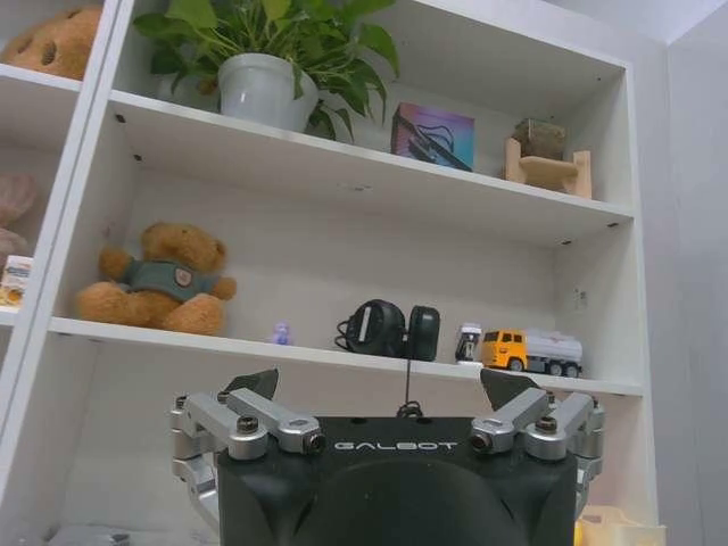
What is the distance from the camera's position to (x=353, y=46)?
79.0 cm

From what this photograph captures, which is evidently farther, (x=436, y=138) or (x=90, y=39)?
(x=436, y=138)

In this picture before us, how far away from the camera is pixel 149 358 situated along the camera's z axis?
81.4cm

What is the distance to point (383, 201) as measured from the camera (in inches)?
36.05

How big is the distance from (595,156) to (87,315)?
3.426 ft

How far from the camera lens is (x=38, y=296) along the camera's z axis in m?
0.580

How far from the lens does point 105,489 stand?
29.77 inches

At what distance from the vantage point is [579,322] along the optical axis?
976mm

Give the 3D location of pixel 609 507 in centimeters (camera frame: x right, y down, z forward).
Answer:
(46.1, 42.9, 81.8)

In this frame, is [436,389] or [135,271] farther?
[436,389]

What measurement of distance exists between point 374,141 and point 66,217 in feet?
2.102

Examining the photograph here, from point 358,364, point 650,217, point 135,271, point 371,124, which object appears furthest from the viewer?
point 650,217

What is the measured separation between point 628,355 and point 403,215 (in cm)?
52.0

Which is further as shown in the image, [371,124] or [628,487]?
[371,124]

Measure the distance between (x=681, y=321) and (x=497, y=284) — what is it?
59.0 centimetres

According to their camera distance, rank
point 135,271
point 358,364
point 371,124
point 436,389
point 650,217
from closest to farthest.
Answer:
1. point 358,364
2. point 135,271
3. point 436,389
4. point 371,124
5. point 650,217

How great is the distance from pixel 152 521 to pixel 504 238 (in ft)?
3.002

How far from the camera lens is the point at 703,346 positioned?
3.759ft

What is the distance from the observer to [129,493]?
764 millimetres

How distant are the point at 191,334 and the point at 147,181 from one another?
16.30 inches

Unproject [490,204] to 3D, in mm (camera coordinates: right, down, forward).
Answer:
(259, -142, 879)

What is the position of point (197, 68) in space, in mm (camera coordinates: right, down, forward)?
(-288, -368, 787)

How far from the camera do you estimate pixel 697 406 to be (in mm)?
1139
